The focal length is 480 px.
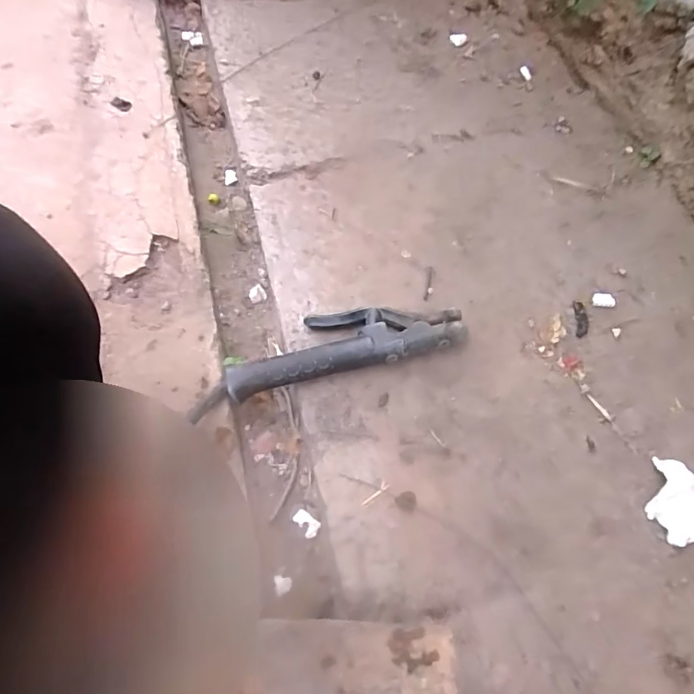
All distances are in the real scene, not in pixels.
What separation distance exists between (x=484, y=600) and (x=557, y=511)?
0.125 metres

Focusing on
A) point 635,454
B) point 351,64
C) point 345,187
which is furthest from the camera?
point 351,64

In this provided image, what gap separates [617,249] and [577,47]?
0.377 metres

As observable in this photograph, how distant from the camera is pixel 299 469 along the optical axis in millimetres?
563

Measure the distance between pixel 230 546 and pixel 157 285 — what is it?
353 mm

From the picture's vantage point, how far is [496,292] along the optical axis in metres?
0.631

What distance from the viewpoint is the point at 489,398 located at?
572mm

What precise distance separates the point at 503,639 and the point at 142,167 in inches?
30.46

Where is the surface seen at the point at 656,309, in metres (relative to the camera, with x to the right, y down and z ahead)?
(0.399, -0.048, 0.622)

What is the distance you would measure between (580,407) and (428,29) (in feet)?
2.481

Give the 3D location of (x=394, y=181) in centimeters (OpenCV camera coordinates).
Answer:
(7.0, -24.7, 72.0)

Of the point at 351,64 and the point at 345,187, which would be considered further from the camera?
the point at 351,64

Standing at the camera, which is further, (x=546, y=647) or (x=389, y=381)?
(x=389, y=381)

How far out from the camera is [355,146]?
74.9cm

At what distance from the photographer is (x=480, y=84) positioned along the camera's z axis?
33.26 inches

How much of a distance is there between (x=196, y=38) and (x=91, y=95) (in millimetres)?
258

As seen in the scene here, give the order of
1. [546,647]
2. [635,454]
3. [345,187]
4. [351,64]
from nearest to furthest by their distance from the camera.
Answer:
[546,647] < [635,454] < [345,187] < [351,64]

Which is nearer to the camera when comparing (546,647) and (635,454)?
(546,647)

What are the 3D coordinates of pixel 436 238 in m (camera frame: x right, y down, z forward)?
(0.125, -0.152, 0.674)

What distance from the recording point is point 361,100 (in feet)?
2.674

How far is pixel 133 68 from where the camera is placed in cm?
84.9

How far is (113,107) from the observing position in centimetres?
80.8

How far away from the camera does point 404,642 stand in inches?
17.36
